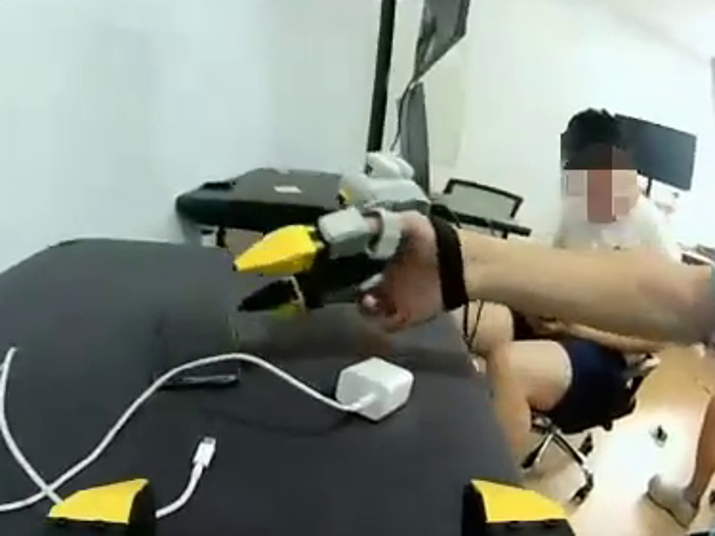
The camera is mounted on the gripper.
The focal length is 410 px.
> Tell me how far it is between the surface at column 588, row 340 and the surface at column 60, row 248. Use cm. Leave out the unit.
125.5
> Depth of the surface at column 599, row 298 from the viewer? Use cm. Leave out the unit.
31.6
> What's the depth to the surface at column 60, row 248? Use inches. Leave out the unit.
23.1
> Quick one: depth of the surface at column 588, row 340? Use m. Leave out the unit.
0.973
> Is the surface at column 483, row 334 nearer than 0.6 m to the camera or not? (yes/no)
no
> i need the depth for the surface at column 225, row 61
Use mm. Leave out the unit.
1332
